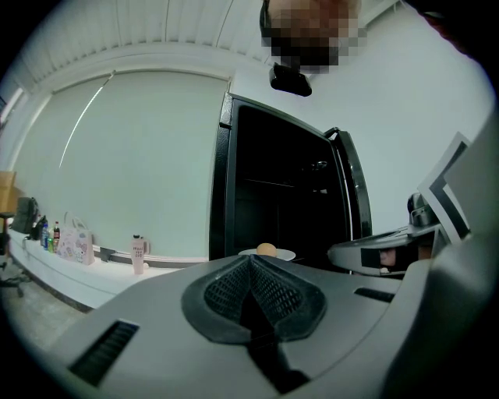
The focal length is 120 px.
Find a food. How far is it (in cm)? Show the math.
Position in the image: (266, 248)
Edge pixels: (256, 248), (276, 250)
Size in the image = sqrt((276 - 256)**2 + (250 - 248)**2) = 20 px
Real size ~ 5.2 cm
Distance = focal length * real size / size in the image = 120 * 5.2 / 20 = 31.2 cm
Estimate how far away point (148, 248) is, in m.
0.599
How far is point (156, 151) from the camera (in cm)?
77.8
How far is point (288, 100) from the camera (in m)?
1.283
